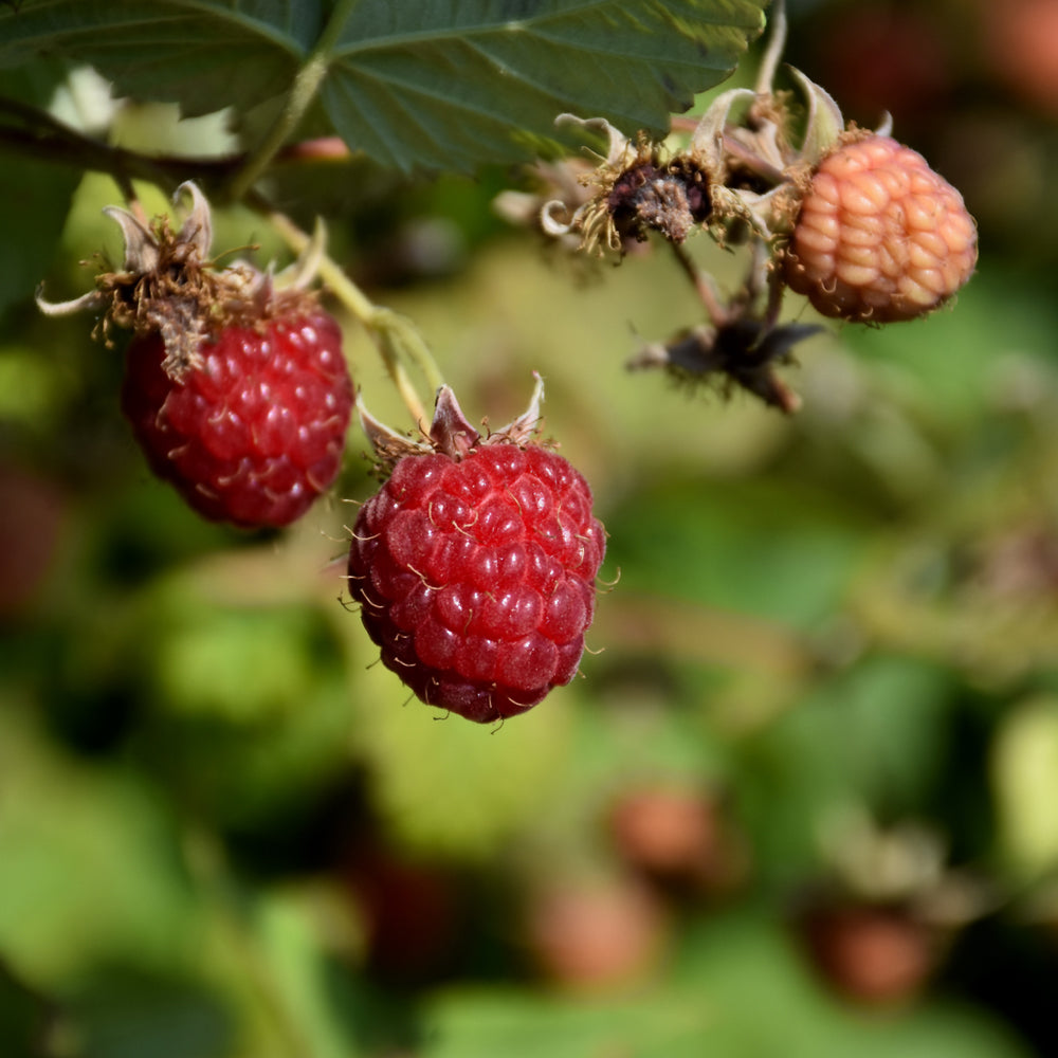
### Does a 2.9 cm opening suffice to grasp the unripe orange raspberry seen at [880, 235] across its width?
Yes.

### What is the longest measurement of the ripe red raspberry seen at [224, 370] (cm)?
2.6

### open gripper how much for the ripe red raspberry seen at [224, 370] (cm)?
1.7

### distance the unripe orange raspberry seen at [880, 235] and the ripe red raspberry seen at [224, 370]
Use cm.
5.0

